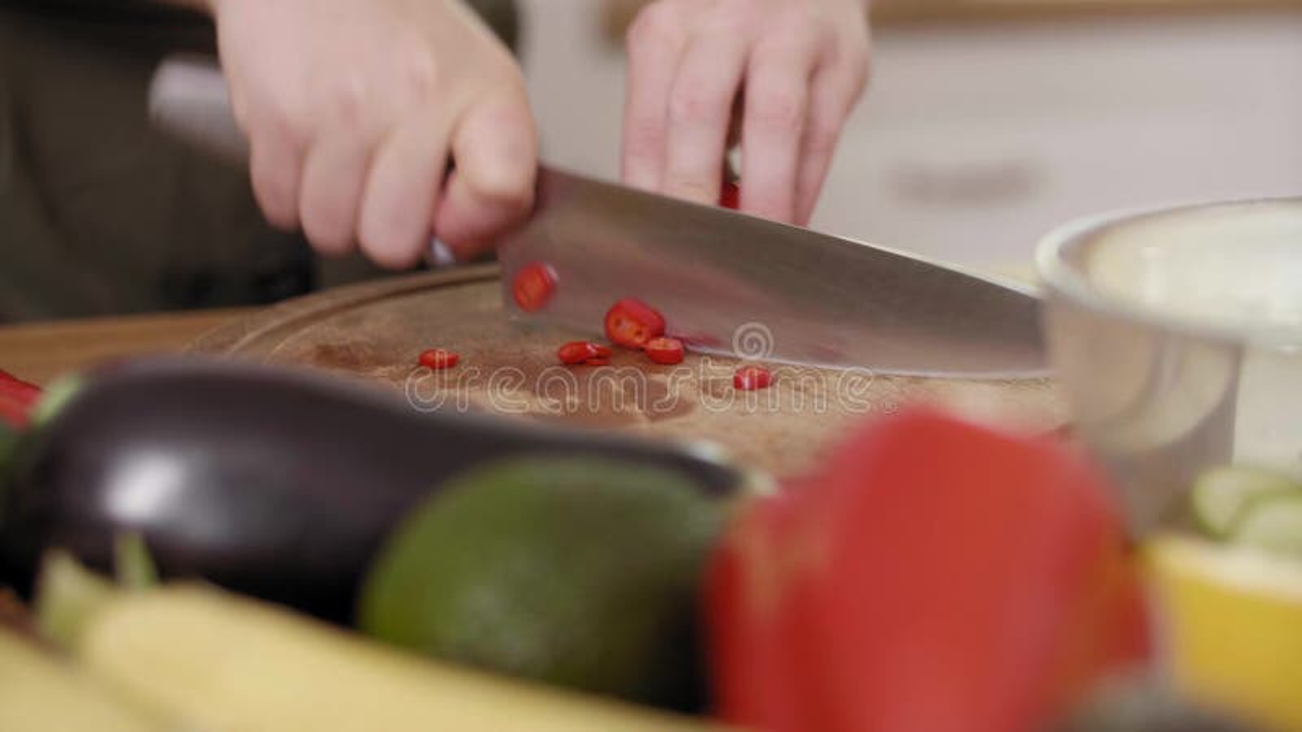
The z-distance from the camera to the knife handle is 873 millimeters.
Side to side, the width of the chef knife is about 47 millimeters.
A grasp on the knife handle requires a jaw opening of about 25 millimeters.
The overall length of the chef knife works out to 322 millimeters.
Of the chef knife and the green avocado, the shallower in depth is the green avocado.
